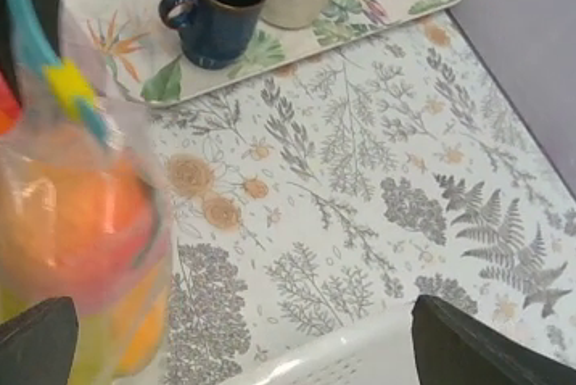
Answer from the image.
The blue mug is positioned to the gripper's left.
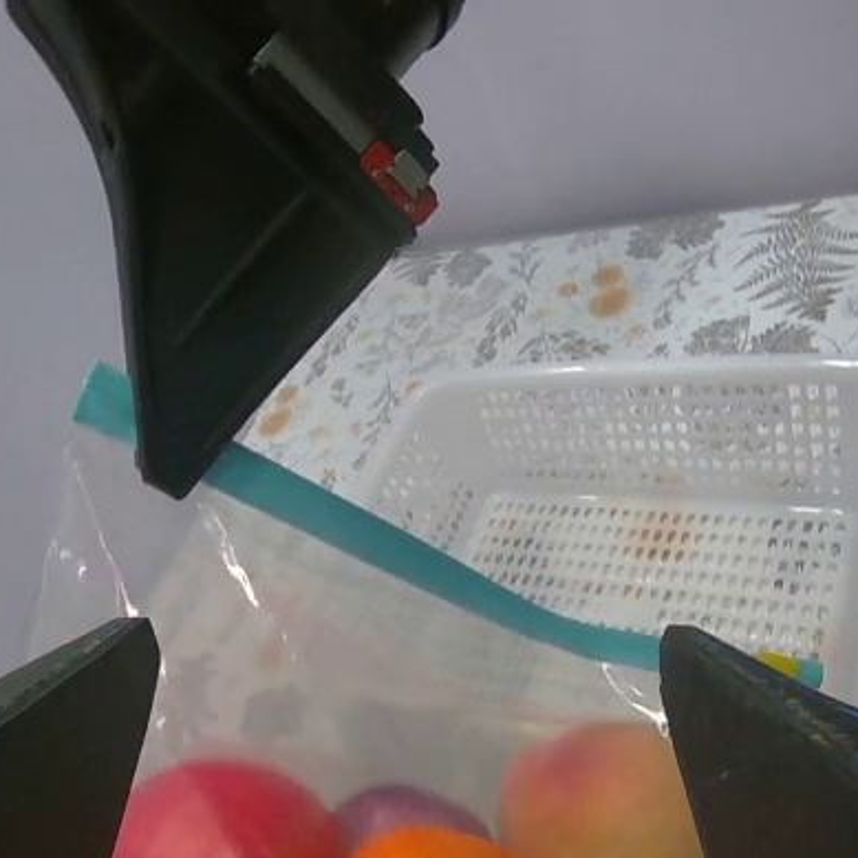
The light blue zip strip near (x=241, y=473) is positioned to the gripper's left.
